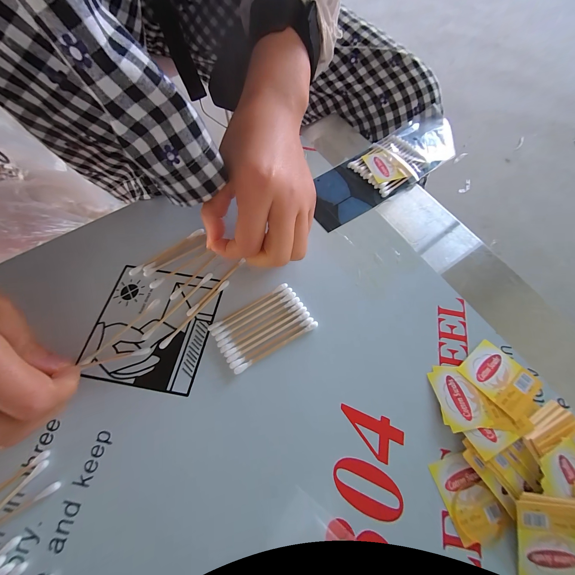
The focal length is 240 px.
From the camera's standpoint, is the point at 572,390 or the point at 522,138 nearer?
the point at 572,390

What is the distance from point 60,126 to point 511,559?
399 mm

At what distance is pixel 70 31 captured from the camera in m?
0.10

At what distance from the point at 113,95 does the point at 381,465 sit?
26.1cm

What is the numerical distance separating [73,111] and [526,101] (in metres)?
1.50

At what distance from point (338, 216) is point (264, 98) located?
0.365 feet

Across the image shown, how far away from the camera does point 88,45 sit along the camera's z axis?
103 mm

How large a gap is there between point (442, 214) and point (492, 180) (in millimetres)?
928

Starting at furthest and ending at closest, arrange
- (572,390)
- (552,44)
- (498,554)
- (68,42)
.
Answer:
(552,44) > (572,390) > (498,554) > (68,42)

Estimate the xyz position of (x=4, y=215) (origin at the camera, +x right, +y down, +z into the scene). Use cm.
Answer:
(-51.0, -12.9, 43.9)

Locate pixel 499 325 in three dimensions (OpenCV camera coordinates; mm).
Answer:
(174, 31, 200)

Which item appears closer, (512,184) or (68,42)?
(68,42)

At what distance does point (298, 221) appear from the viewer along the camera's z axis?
7.10 inches

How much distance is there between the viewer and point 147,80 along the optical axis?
120mm

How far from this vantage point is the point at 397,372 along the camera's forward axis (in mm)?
184

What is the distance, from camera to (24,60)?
0.426ft

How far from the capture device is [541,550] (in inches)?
5.57

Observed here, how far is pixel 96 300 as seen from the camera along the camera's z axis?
234 mm

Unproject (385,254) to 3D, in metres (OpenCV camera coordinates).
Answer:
(0.089, -0.030, 0.221)

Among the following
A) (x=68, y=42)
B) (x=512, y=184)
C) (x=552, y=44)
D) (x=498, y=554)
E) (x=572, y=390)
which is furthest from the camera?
(x=552, y=44)

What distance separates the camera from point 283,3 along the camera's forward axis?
177 millimetres

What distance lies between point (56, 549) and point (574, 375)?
14.06 inches

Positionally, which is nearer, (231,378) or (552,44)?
(231,378)
